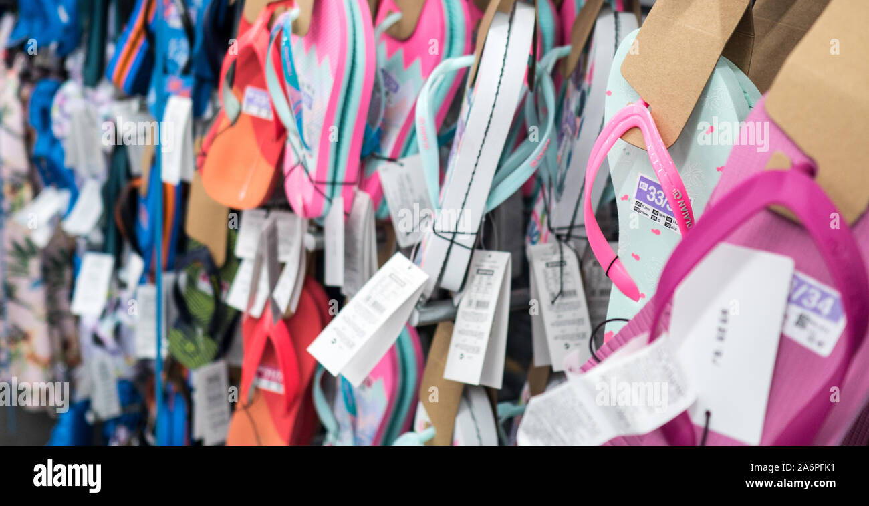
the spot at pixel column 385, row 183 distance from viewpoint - 0.660 m
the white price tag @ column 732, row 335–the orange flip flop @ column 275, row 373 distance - 0.486 m
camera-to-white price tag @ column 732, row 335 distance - 0.400 m
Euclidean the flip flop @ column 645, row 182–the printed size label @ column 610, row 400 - 0.143 m
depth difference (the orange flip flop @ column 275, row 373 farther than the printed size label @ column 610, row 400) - 0.390 m
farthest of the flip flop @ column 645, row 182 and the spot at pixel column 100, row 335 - The spot at pixel column 100, row 335
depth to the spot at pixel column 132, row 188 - 1.006 m
